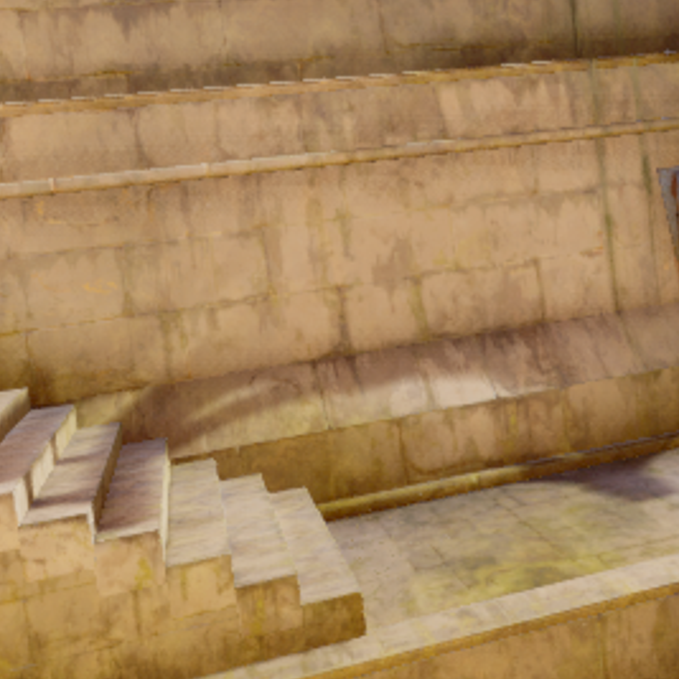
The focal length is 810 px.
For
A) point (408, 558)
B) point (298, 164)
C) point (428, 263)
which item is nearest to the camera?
point (408, 558)

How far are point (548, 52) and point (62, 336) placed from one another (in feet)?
17.3

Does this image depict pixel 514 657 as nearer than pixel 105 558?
No

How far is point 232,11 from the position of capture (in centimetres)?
717

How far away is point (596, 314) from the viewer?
312 inches

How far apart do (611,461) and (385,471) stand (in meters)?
2.14

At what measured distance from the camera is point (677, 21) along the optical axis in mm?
7993

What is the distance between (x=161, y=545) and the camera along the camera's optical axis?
4699 mm

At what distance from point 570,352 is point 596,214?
1.39 meters

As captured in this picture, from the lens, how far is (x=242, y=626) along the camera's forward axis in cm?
484

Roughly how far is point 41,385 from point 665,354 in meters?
5.68

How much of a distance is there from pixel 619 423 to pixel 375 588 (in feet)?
10.5

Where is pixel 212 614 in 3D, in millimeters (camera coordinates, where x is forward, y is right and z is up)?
(4797, -691, -1506)

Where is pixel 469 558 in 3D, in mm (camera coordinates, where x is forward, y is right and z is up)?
(5935, 946, -1519)

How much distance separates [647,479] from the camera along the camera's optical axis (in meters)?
6.97

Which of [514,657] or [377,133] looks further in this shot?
[377,133]

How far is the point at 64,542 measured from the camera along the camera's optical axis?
460cm

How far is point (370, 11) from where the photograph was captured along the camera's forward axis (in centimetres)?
740

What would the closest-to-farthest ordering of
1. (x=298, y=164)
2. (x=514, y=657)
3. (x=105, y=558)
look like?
(x=105, y=558)
(x=514, y=657)
(x=298, y=164)

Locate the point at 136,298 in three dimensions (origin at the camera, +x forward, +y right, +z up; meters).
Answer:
(7.10, -1.72, 0.39)

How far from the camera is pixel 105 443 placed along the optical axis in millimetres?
6253

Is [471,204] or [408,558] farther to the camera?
[471,204]

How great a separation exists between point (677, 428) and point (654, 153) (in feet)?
8.91
